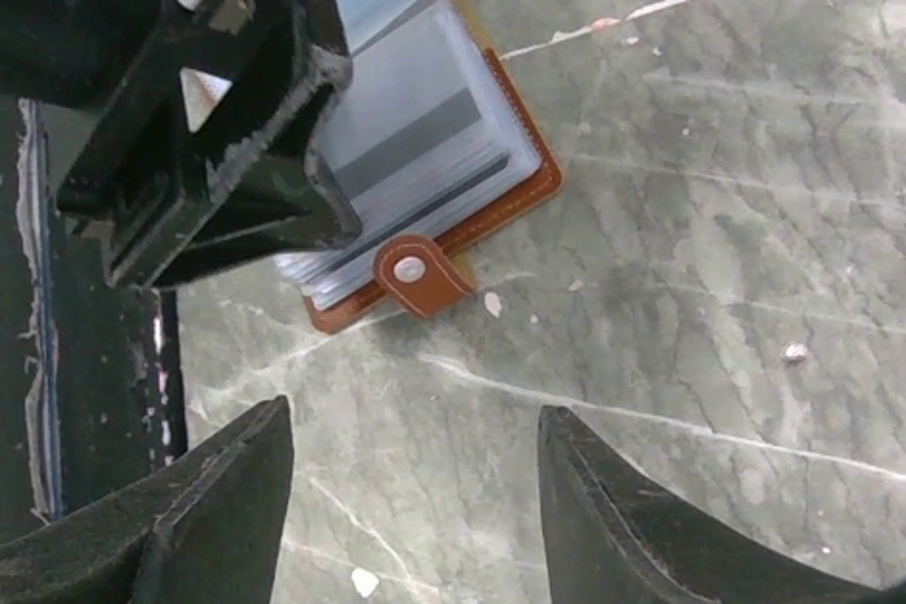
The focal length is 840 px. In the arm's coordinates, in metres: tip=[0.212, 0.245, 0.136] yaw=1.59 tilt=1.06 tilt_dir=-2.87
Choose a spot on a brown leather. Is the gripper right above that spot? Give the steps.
Brown leather: pixel (424, 295)
Spot straight below the gripper: (590, 426)
Gap right in the image ≈ -0.046 m
Gap up in the image ≈ 0.041 m
Image right, in the arm's axes = (cos(yaw), sin(yaw)) = (cos(1.59), sin(1.59)) = (-0.019, 1.000)
Image up, in the arm's axes = (-sin(yaw), cos(yaw)) = (-1.000, -0.019)
Move = gap right * image right + gap up * image up = -0.046 * (-0.019, 1.000) + 0.041 * (-1.000, -0.019) = (-0.040, -0.047) m
Target = tip + move = (0.212, 0.245) + (-0.040, -0.047) = (0.172, 0.198) m
Length of the move = sqrt((-0.040)^2 + (-0.047)^2) = 0.062 m
Lined up (within 0.02 m)? 0.062 >= 0.02, so no
